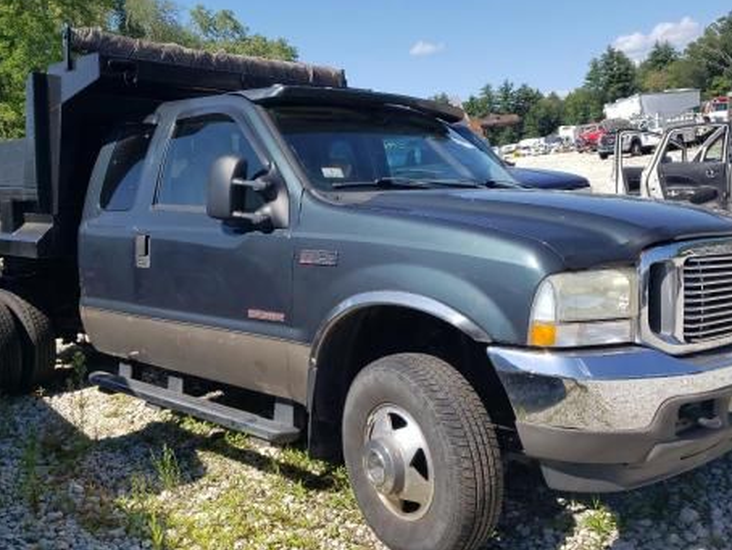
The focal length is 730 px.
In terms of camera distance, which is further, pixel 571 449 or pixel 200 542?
pixel 200 542

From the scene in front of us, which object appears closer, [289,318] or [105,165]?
[289,318]

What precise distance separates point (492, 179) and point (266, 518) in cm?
216

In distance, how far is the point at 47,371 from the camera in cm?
554

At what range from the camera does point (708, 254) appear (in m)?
2.90

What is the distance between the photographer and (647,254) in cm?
273

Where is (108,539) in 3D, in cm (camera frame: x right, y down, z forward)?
(-121, 125, 344)

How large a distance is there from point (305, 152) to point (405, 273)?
3.31 feet

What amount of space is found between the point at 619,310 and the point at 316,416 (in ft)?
4.79

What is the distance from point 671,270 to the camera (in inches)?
109

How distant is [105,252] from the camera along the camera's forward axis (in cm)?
446

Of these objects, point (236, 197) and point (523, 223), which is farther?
point (236, 197)

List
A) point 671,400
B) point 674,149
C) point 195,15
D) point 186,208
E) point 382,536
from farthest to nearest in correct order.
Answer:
point 195,15, point 674,149, point 186,208, point 382,536, point 671,400

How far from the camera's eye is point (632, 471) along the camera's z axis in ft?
8.77

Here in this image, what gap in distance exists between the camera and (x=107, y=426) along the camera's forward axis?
500 cm

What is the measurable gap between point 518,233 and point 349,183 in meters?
1.12

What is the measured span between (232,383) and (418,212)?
1448 mm

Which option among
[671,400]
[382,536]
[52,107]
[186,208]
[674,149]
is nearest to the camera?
[671,400]

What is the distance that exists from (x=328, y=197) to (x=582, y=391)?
145 centimetres

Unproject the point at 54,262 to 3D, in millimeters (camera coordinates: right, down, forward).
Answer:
(-2352, -98, 5478)

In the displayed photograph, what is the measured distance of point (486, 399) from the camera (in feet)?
10.6

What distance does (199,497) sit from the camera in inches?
150

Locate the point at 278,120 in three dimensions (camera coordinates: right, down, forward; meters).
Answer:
(-0.45, -0.79, 3.69)
